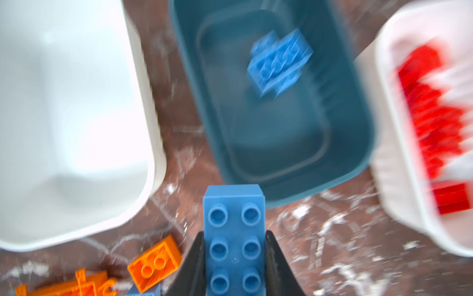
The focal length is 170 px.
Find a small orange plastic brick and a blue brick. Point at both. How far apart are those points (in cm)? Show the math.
Small orange plastic brick: at (158, 262), depth ≈ 19.0 cm
Blue brick: at (234, 204), depth ≈ 8.2 cm
Difference in the image plane ≈ 13.1 cm
Depth difference = 19.0 − 8.2 = 10.8 cm
Straight-line distance = √(difference in the image plane² + depth difference²) = √(13.1² + 10.8²) = 17.0 cm
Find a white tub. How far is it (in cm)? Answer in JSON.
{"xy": [82, 157], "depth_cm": 21.1}
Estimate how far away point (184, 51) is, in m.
0.16
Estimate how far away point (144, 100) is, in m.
0.17
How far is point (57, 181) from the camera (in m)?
0.20
